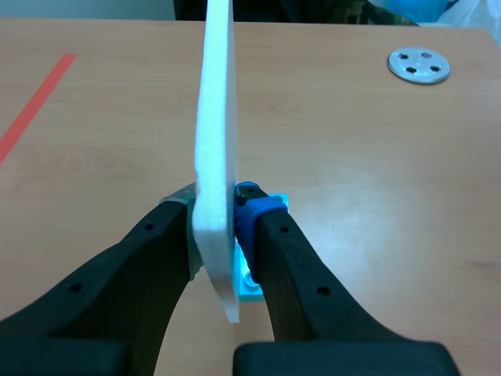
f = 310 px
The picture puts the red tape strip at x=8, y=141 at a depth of 0.34 m.
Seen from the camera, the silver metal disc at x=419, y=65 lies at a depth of 0.38 m.
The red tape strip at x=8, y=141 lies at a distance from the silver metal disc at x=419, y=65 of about 0.50 m.
